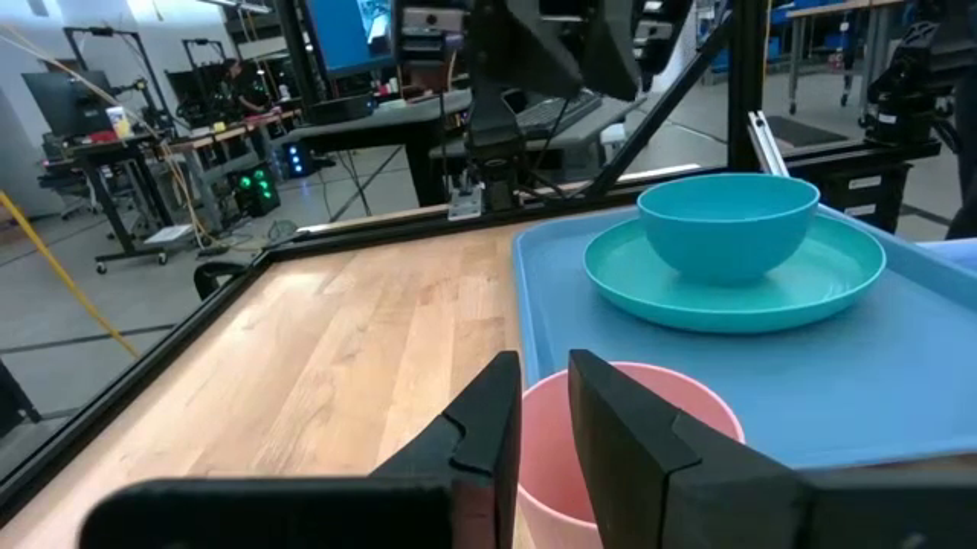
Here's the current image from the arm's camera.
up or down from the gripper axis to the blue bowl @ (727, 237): down
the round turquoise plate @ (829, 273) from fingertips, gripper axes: right by 28.5 cm, down by 8.6 cm, forward by 31.1 cm
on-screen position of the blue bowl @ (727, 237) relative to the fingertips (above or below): above
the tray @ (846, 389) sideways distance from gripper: right by 21.7 cm
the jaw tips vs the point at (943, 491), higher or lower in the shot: higher
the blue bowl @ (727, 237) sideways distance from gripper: right by 17.2 cm
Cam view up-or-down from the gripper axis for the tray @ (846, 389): down
